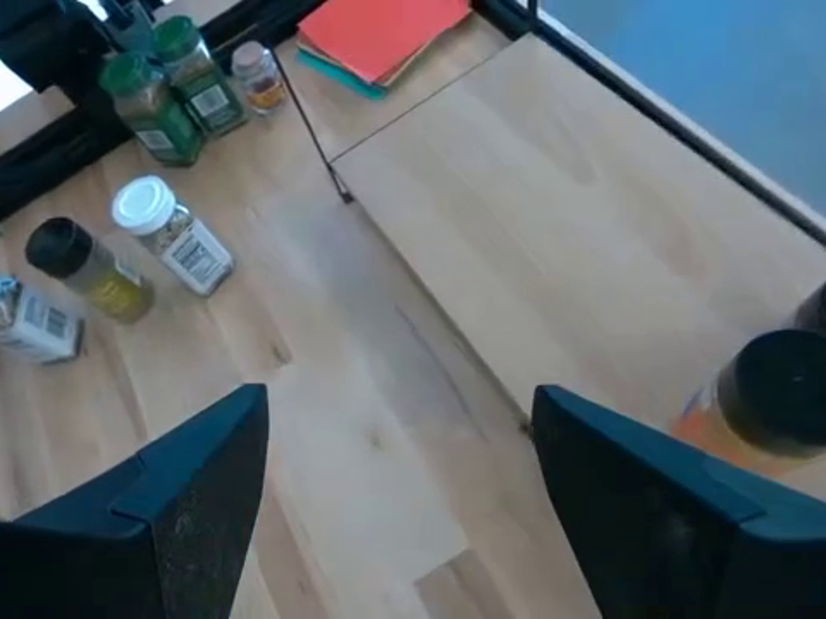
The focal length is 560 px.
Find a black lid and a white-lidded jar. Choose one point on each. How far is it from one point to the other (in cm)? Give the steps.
Black lid: pixel (59, 243), depth ≈ 40.1 cm
White-lidded jar: pixel (152, 215), depth ≈ 39.4 cm
Gap across the image ≈ 7.3 cm
Depth gap = 40.1 − 39.4 = 0.7 cm
Straight-line distance = √(gap across the image² + depth gap²) = √(7.3² + 0.7²) = 7.3 cm
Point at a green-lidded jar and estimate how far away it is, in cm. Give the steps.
Location: (155, 117)
Edges: (128, 126), (174, 96)
Span in pixels = √((174 − 128)² + (126 − 96)²) = 55 px
Actual span ≈ 5.1 cm
Depth = focal length × actual span / span in pixels = 560 × 5.1 / 55 = 51.9 cm
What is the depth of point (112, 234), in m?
0.55
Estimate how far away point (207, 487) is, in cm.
7.3
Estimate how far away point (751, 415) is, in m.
0.20
